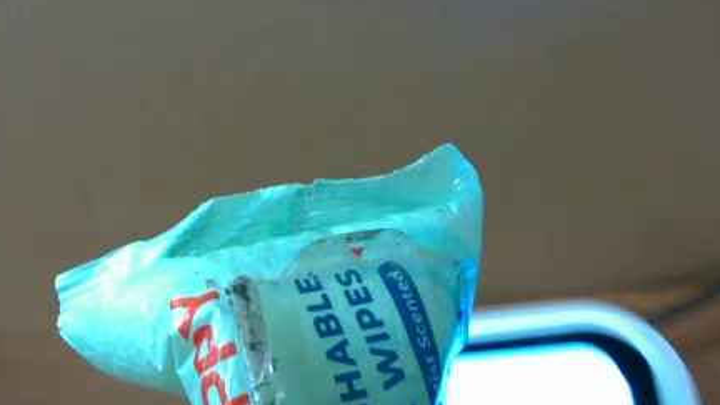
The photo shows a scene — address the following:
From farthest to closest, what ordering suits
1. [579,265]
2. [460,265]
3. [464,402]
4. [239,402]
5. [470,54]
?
[579,265], [470,54], [464,402], [460,265], [239,402]

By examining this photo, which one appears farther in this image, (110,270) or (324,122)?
(324,122)

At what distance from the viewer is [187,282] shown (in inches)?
3.24

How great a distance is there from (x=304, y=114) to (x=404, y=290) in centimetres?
16.0

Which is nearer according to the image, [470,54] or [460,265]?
[460,265]

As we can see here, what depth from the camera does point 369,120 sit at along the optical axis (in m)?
0.222

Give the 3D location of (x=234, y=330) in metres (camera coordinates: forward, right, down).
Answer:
(0.071, -0.017, 0.017)

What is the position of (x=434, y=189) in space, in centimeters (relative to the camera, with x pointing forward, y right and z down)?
(10.4, 1.4, -0.3)

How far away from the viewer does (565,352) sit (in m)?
0.149

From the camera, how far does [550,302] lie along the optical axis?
26.7 cm

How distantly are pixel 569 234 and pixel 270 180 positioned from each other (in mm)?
137

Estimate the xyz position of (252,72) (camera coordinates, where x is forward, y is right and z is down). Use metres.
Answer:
(0.219, -0.044, -0.053)

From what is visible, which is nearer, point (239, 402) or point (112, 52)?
point (239, 402)

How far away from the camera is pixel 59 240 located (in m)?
0.338

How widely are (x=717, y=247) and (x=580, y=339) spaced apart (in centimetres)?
11.3

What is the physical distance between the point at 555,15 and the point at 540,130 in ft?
0.147

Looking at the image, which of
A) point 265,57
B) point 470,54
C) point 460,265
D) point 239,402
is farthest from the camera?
point 265,57

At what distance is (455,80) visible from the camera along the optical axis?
20.1cm

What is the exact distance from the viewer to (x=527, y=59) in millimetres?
189

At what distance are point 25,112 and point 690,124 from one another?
293mm

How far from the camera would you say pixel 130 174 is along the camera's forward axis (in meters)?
0.278

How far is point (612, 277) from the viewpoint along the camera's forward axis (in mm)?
246

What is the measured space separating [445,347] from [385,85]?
0.485 ft
